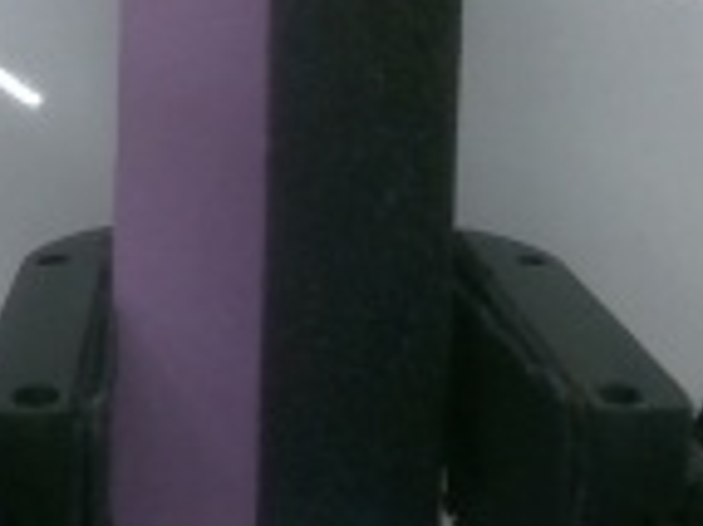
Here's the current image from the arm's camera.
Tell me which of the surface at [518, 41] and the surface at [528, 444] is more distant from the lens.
Of the surface at [518, 41] and the surface at [528, 444], the camera is farther from the surface at [518, 41].

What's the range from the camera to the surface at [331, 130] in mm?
The surface at [331, 130] appears at a camera distance of 76 mm.

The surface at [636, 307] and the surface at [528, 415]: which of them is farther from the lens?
Ranking the surface at [636, 307] and the surface at [528, 415] by depth, the farther comes out as the surface at [636, 307].

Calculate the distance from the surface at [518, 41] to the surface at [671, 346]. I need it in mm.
A straight line from the surface at [518, 41] to the surface at [671, 346] would be 40 mm long.

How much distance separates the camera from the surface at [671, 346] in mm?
In camera coordinates, the surface at [671, 346] has a depth of 134 mm.

